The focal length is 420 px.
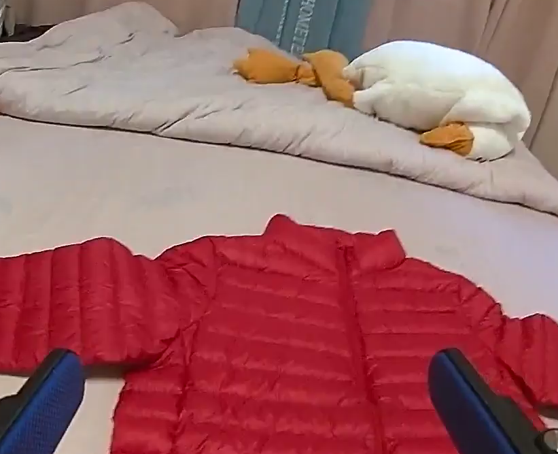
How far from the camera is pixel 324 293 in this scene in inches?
18.36

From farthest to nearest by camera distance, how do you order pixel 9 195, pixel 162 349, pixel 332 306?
pixel 9 195, pixel 332 306, pixel 162 349

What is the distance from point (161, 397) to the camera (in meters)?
0.309

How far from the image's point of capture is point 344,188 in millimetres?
749

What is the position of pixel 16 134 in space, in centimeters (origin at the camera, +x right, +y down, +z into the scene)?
(-50.4, -18.2, 67.7)

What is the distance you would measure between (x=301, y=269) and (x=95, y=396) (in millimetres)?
270

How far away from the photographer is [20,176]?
565 mm

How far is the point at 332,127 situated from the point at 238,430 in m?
0.649

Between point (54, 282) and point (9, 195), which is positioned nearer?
point (54, 282)

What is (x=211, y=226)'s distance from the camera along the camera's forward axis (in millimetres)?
568

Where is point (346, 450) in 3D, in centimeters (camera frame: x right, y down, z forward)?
(5.5, 17.8, 29.6)

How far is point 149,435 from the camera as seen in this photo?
0.277 metres

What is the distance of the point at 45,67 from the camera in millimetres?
797

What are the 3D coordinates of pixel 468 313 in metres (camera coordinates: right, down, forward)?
(0.238, 0.106, 0.476)

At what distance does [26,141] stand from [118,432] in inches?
23.92

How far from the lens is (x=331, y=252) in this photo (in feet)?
1.717

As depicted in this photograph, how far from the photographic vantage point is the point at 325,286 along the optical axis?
477 millimetres

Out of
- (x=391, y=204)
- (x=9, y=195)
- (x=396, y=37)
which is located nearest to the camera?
(x=9, y=195)

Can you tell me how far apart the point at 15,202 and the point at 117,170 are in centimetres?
18.0

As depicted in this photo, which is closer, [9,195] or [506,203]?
[9,195]

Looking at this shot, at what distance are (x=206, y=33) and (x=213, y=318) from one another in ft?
3.858

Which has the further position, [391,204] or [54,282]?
[391,204]

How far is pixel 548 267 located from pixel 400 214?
0.313 metres
